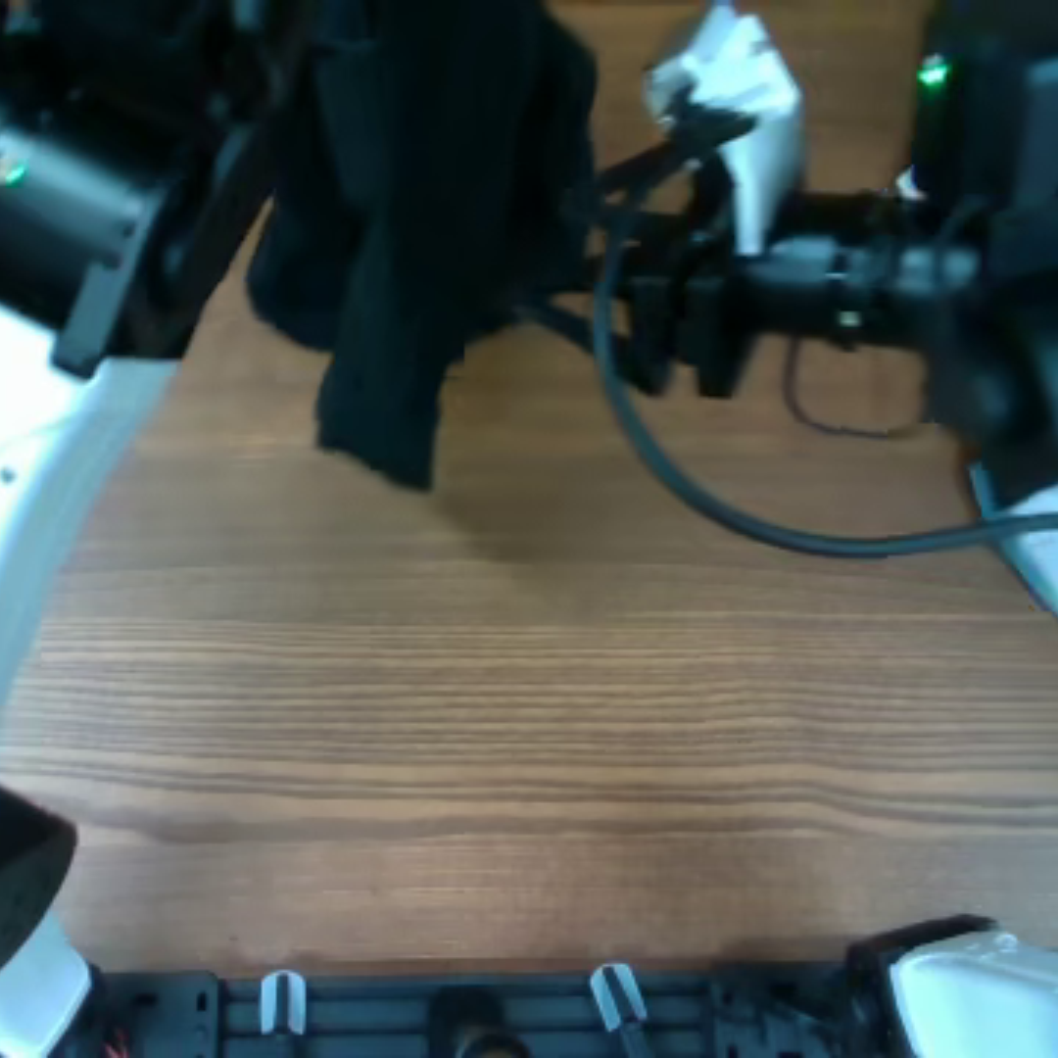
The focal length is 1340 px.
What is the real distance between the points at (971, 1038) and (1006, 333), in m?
0.351
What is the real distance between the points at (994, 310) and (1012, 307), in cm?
0.6
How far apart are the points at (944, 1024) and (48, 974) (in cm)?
42.5
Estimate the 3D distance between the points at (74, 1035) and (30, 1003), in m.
0.073
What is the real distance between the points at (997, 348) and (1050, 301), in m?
0.023
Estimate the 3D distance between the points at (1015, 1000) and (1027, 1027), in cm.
1.2
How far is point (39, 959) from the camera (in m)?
0.612
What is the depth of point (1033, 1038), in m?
0.548
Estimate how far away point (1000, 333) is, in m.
0.435
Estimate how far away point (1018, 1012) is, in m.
0.558
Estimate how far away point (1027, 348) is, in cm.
42.7
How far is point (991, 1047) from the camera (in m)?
0.591
